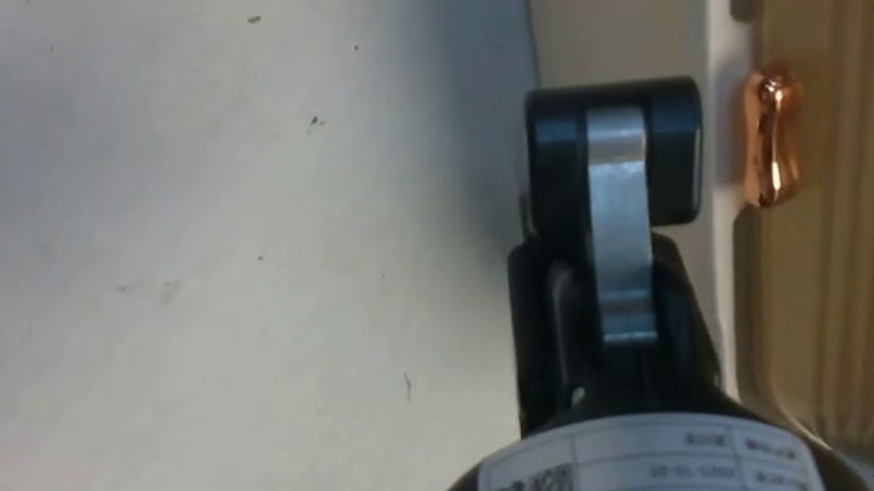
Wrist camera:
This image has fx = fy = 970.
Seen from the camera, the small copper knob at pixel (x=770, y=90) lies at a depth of 27 cm.
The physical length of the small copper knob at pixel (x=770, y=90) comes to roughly 4 cm.
